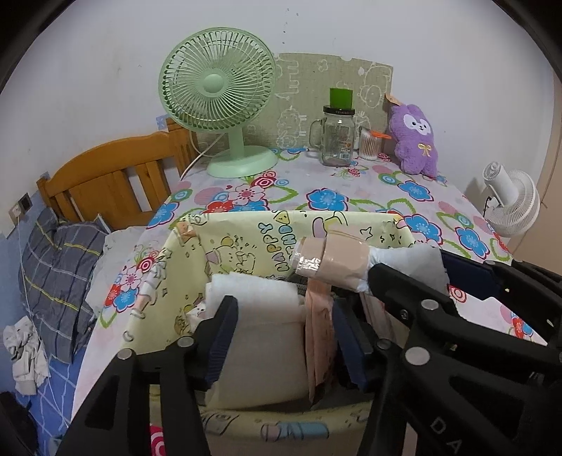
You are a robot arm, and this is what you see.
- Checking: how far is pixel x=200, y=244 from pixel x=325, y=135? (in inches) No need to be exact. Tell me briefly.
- Estimated: 15 inches.
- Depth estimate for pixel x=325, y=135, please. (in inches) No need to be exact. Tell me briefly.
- Roughly 17 inches.
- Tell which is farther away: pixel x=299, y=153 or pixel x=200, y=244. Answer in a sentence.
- The farther one is pixel x=299, y=153.
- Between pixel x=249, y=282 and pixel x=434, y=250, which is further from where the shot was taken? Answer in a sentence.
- Pixel x=249, y=282 is further.
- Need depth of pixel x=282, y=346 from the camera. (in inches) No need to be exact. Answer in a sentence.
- I'd say 5 inches.
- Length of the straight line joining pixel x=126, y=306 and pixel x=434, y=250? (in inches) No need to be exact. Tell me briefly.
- 13 inches or so.
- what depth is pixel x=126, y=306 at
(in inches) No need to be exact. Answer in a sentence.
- That's 8 inches.
